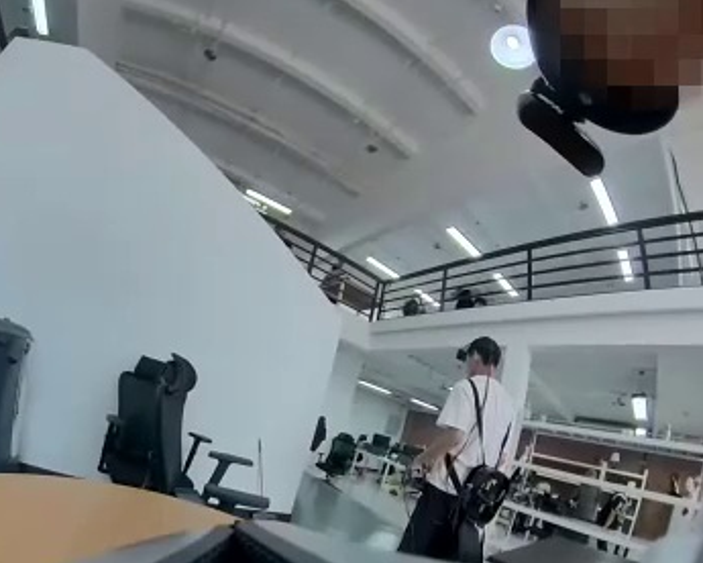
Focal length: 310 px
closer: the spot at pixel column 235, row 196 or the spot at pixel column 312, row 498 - The spot at pixel column 235, row 196.
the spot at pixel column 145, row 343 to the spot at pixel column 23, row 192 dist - 5 ft.
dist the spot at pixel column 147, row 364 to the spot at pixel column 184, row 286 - 2 ft.
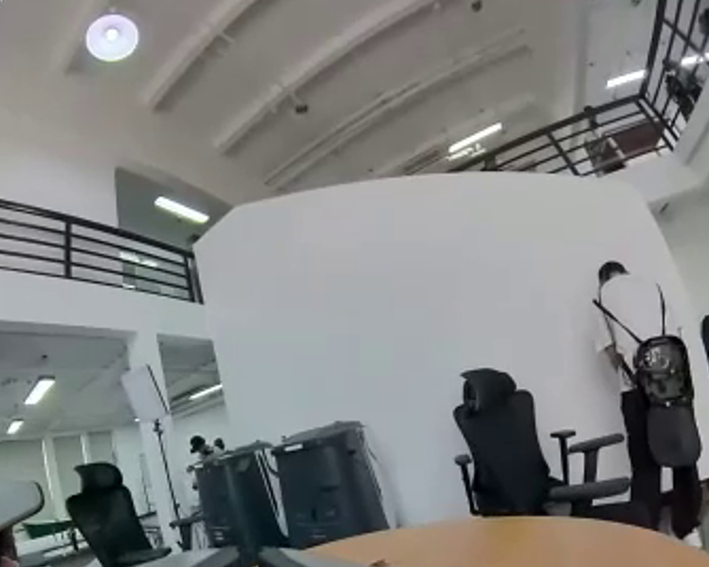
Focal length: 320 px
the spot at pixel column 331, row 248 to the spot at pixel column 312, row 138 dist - 14 ft.
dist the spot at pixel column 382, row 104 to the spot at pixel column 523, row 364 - 18 ft.
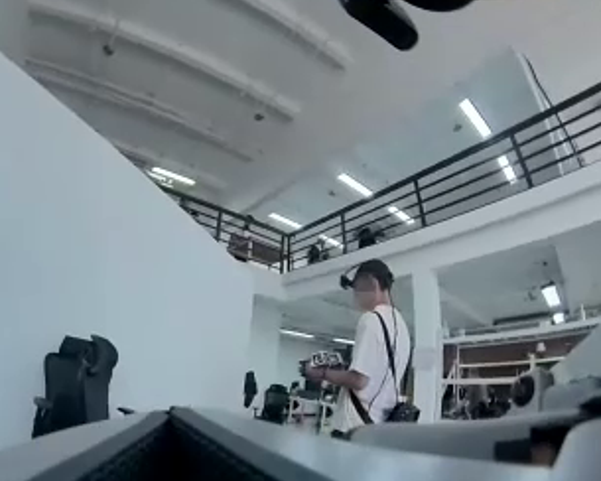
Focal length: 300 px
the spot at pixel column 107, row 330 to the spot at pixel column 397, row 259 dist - 12 ft.
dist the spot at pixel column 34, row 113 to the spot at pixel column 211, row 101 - 15 ft.
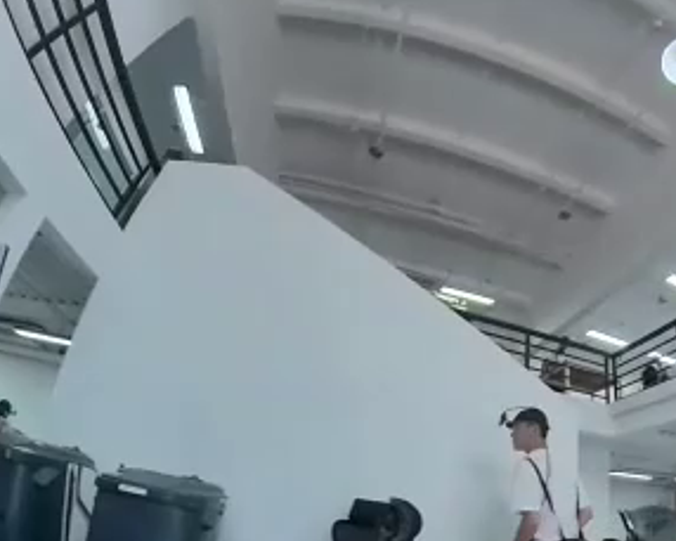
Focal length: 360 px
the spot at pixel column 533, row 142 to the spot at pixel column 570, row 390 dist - 13 ft.
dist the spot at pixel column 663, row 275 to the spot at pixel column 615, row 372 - 9 ft.
